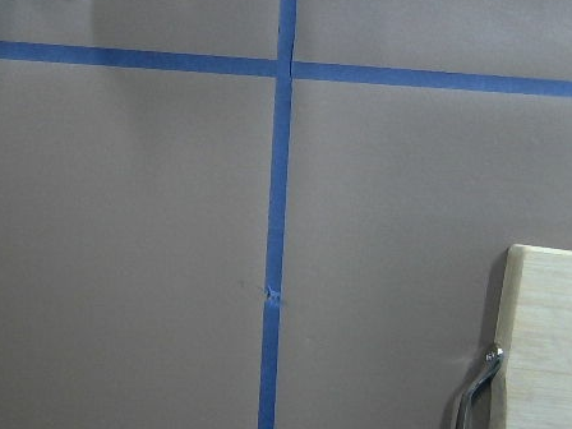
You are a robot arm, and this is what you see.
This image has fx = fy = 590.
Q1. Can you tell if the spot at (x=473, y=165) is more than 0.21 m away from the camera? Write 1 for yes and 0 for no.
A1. 1

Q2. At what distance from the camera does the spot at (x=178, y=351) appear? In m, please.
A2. 0.346

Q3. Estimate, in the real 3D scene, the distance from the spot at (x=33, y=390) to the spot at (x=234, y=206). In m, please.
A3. 0.158

